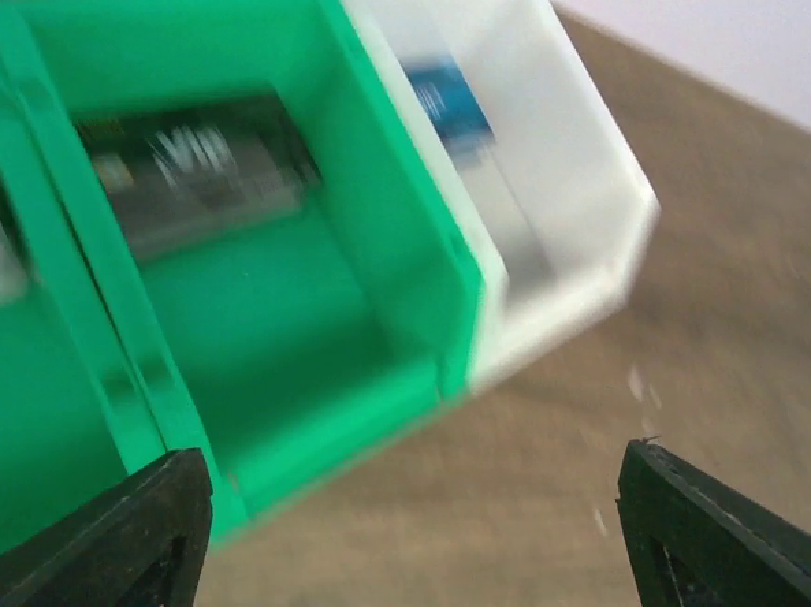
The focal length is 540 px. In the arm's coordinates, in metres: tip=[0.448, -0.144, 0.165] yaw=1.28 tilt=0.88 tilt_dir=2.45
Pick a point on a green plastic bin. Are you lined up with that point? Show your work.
Green plastic bin: pixel (297, 349)
Spot straight below the gripper: (282, 481)
Gap right in the picture ~ 0.010 m
Gap up in the picture ~ 0.056 m
Picture right, in the arm's axes = (cos(yaw), sin(yaw)) = (cos(1.28), sin(1.28)) = (0.287, 0.958)
Picture up, in the arm's axes = (-sin(yaw), cos(yaw)) = (-0.958, 0.287)
Move = gap right * picture right + gap up * picture up = 0.010 * (0.287, 0.958) + 0.056 * (-0.958, 0.287) = (-0.051, 0.026) m
New position = tip + move = (0.448, -0.144) + (-0.051, 0.026) = (0.397, -0.118) m
Length of the move = sqrt((-0.051)**2 + 0.026**2) = 0.057 m
Lined up (within 0.02 m)? 0.057 >= 0.02, so no
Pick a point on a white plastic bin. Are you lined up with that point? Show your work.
White plastic bin: pixel (570, 224)
Spot straight below the gripper: (282, 481)
Gap right in the picture ~ 0.154 m
Gap up in the picture ~ 0.136 m
Picture right, in the arm's axes = (cos(yaw), sin(yaw)) = (cos(1.28), sin(1.28)) = (0.287, 0.958)
Picture up, in the arm's axes = (-sin(yaw), cos(yaw)) = (-0.958, 0.287)
Move = gap right * picture right + gap up * picture up = 0.154 * (0.287, 0.958) + 0.136 * (-0.958, 0.287) = (-0.086, 0.187) m
New position = tip + move = (0.448, -0.144) + (-0.086, 0.187) = (0.362, 0.043) m
Length of the move = sqrt((-0.086)**2 + 0.187**2) = 0.206 m
Lined up (within 0.02 m)? 0.206 >= 0.02, so no
